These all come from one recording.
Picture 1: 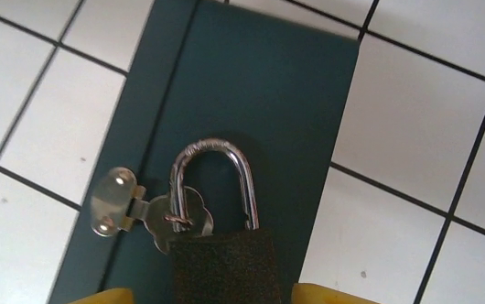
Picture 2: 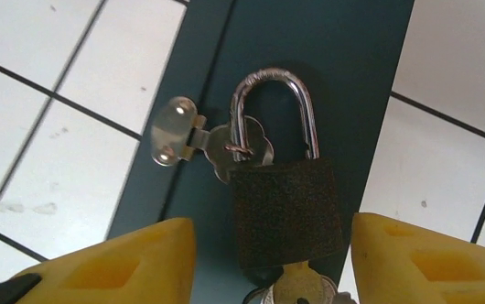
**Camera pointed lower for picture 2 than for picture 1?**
yes

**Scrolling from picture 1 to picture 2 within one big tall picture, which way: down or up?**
down

